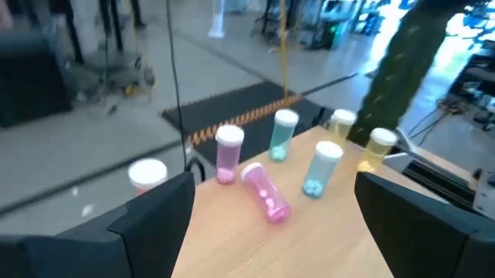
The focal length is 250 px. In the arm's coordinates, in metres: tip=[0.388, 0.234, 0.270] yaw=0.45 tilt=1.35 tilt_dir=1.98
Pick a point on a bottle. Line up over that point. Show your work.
Bottle: at (329, 153)
Spot straight below the gripper: below the image
Offset right in the image ≈ 0.076 m
Offset up in the image ≈ 0.116 m
Image right, in the arm's axes = (cos(yaw), sin(yaw)) = (cos(0.45), sin(0.45)) = (0.900, 0.435)
Image up, in the arm's axes = (-sin(yaw), cos(yaw)) = (-0.435, 0.900)
Move = offset right × image right + offset up × image up = 0.076 × (0.900, 0.435) + 0.116 × (-0.435, 0.900) = (0.018, 0.137) m
Target = tip + move = (0.388, 0.234) + (0.018, 0.137) = (0.406, 0.371) m
Distance to move = √(0.018² + 0.137²) = 0.138 m
Lined up before the move (within 0.02 m)? 0.138 ≥ 0.02, so no
